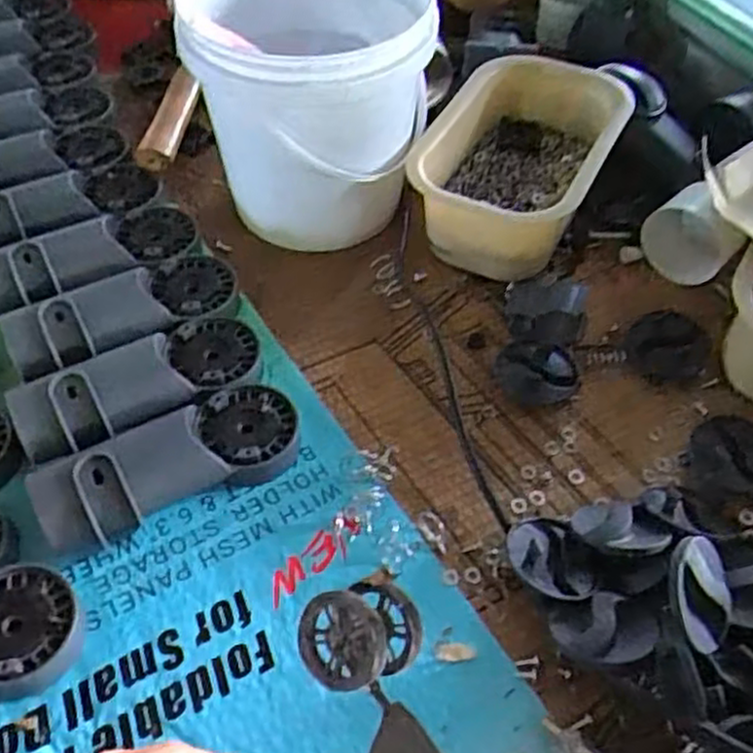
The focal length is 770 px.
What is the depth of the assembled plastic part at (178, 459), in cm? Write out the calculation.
Edges: (36, 518), (298, 414)
True size ≈ 17.4 cm
Apparent size = √((298 - 36)² + (518 - 414)²) = 282 px
Depth = focal length × true size / apparent size = 770 × 17.4 / 282 = 47.5 cm
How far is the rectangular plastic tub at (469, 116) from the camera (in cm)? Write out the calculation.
Edges: (562, 62), (447, 264)
True size ≈ 18.8 cm
Apparent size = √((562 - 447)² + (264 - 62)²) = 232 px
Depth = focal length × true size / apparent size = 770 × 18.8 / 232 = 62.4 cm
